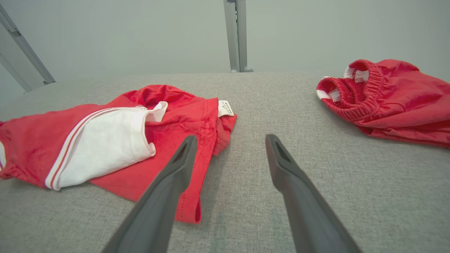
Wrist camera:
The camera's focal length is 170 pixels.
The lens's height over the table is 16 cm.
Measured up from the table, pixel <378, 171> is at 0 cm.
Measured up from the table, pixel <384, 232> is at 0 cm.
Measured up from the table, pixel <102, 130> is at 4 cm.
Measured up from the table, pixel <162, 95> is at 2 cm.
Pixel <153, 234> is 9 cm above the table.
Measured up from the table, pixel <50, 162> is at 2 cm.
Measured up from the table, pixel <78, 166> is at 2 cm.
